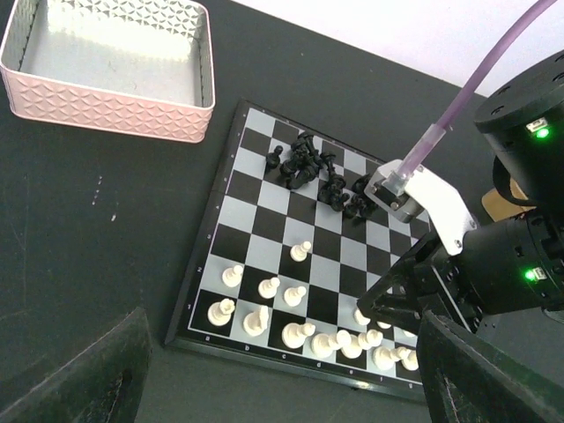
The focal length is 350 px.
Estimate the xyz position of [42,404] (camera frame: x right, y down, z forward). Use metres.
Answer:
(-0.038, 0.030, 0.055)

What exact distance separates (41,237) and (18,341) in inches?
2.98

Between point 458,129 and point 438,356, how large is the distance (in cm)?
63.9

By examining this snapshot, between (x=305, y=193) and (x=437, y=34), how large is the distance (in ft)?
1.635

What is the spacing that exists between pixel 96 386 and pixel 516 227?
22.1 centimetres

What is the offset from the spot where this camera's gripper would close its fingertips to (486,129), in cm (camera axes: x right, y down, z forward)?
(9.9, -7.4, 7.2)

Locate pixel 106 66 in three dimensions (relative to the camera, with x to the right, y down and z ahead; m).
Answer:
(-0.187, -0.155, 0.360)

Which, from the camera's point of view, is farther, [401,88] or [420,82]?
[420,82]

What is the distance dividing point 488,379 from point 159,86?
39.6 cm

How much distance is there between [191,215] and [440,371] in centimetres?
27.1

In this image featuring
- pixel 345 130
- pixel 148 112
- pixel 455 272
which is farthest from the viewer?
pixel 345 130

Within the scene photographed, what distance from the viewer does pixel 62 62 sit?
34.1 cm

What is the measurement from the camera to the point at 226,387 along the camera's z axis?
261 mm

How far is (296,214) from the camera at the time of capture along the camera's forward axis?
1.151 feet

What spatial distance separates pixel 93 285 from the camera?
0.849 ft

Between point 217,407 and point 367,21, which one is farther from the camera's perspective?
point 367,21

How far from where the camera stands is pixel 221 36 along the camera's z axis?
47.2cm

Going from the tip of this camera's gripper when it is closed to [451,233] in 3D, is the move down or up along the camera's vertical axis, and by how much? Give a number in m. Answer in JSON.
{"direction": "up", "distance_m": 0.021}

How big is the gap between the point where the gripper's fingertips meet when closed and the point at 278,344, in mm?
197

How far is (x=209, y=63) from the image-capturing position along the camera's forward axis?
37.0cm

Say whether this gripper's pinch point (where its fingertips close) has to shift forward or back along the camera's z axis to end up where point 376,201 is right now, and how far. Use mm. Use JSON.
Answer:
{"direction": "forward", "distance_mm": 151}

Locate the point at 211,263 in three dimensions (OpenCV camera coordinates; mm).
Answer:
(-60, 41, 290)

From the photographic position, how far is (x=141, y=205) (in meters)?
0.305

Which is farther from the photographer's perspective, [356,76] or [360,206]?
[356,76]

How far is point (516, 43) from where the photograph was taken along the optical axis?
0.679 m

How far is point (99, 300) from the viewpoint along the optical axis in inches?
10.06

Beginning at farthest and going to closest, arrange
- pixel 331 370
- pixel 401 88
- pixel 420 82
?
pixel 420 82, pixel 401 88, pixel 331 370
